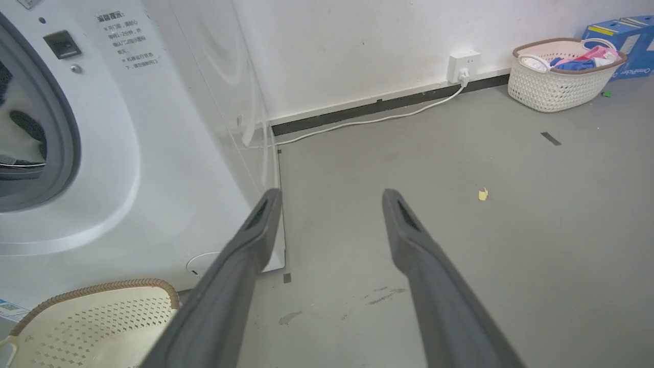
distance from camera to the spot at pixel 73,51: 0.22 meters
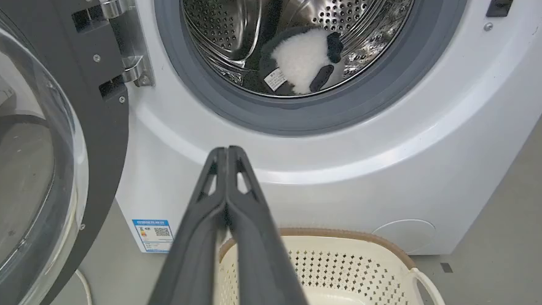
distance from camera to the spot at pixel 39,180: 0.27 meters
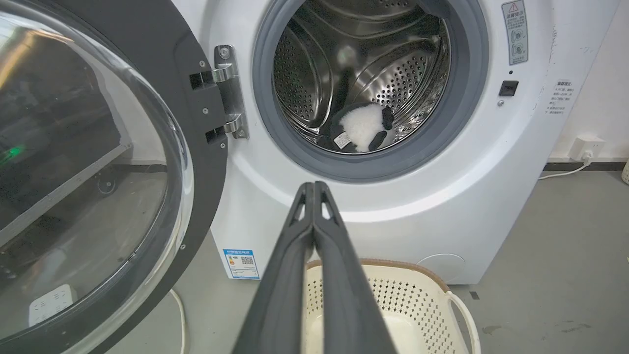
distance from camera to the spot at pixel 514,28: 0.30 meters
